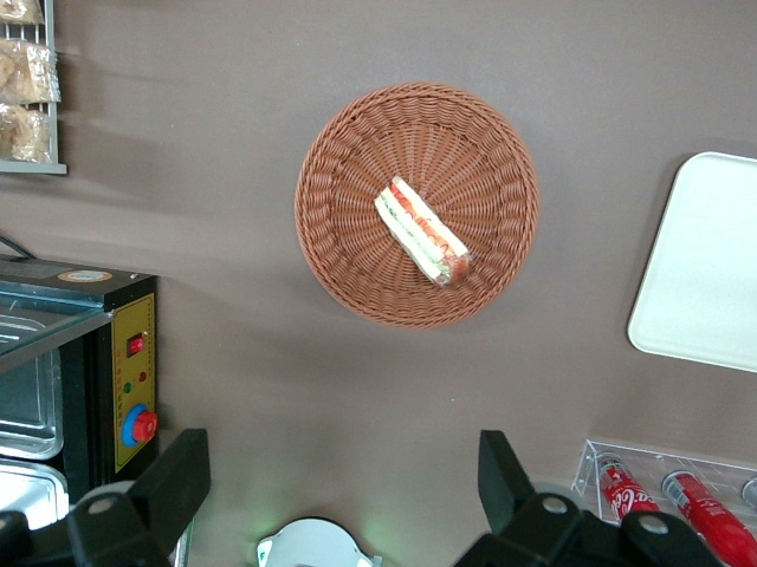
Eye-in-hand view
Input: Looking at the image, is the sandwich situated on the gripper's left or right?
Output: right
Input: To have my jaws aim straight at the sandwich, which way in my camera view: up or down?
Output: up
